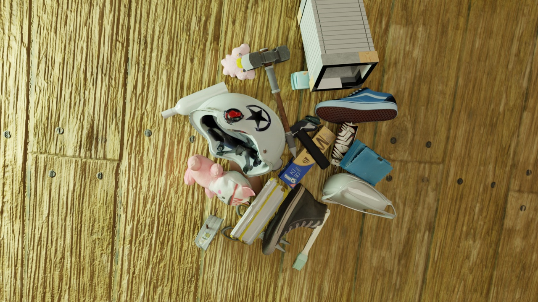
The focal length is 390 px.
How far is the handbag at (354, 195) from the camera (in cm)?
112.0
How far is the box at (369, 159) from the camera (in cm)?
112.2
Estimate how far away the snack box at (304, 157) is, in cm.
115.7
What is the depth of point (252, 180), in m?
1.16
